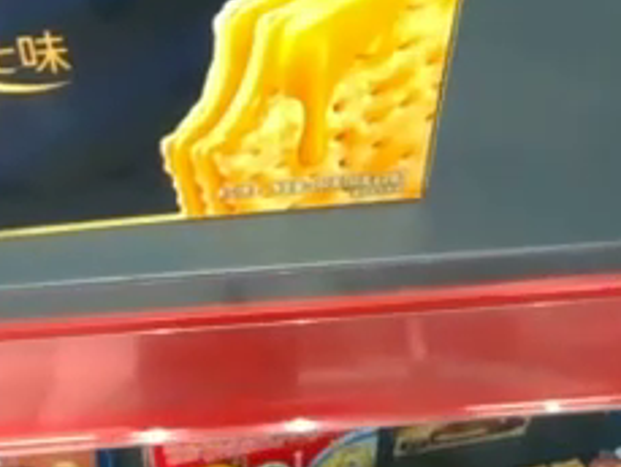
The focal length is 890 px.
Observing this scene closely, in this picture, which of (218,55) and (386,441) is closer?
(218,55)

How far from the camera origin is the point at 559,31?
0.989 feet

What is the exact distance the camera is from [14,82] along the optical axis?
0.200 m

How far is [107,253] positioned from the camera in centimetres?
22.8

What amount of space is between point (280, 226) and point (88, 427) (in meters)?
0.075

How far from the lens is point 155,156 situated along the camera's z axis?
0.221 meters

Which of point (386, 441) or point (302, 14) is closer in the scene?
point (302, 14)

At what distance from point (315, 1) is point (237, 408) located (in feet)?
0.345

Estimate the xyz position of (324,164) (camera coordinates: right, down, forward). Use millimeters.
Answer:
(3, -17, 233)

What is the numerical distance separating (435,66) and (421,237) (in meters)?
0.046

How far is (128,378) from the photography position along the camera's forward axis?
8.97 inches

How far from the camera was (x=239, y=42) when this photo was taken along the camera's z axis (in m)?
0.202

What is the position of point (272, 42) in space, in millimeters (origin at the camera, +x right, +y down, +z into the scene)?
(-9, -42, 203)

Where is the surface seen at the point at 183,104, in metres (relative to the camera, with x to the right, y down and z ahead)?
(-0.030, -0.030, 0.211)

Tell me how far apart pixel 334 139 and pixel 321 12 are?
0.037 meters

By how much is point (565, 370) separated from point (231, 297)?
9.3cm

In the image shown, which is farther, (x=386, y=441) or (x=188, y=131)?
(x=386, y=441)

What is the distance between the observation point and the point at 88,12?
190 millimetres

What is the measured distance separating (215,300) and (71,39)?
7.3 cm

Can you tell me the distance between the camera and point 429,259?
23.4 cm

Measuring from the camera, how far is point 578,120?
0.273 m
